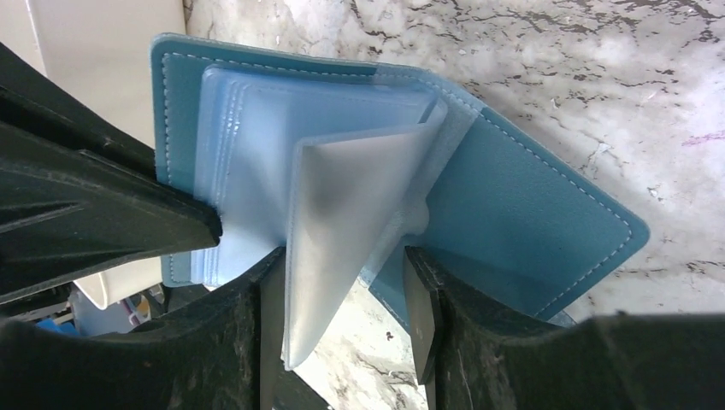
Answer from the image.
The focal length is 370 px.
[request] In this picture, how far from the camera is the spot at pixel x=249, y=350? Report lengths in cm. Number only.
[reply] 9
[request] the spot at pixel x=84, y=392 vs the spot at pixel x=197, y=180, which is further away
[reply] spot at pixel x=197, y=180
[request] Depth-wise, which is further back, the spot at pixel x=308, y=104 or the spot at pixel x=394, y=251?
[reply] spot at pixel x=394, y=251
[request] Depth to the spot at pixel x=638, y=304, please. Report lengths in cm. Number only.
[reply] 12
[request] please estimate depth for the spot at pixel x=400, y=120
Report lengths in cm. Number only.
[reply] 11
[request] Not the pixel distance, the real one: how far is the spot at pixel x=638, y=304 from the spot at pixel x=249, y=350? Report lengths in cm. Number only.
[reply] 12
